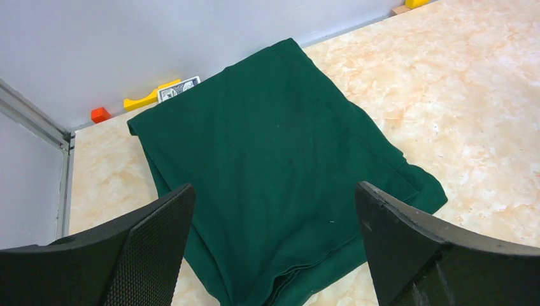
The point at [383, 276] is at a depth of 11.0 centimeters.
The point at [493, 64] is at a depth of 49.6 centimeters.
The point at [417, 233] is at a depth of 8.3 centimeters.
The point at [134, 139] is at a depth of 51.9 centimeters.
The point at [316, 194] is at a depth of 34.9 centimeters.
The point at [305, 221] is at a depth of 32.8 centimeters.
